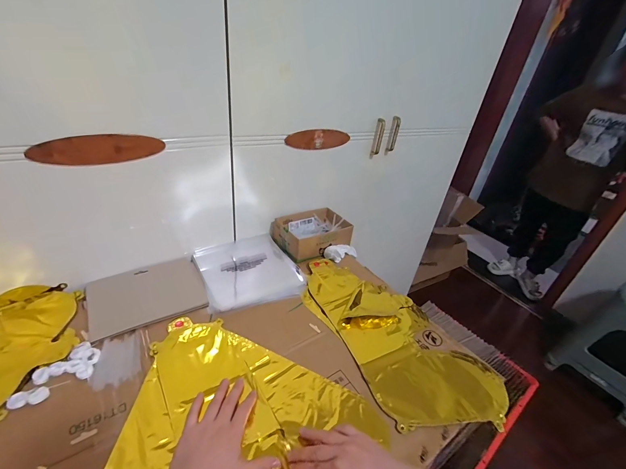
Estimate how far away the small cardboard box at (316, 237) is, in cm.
80.6
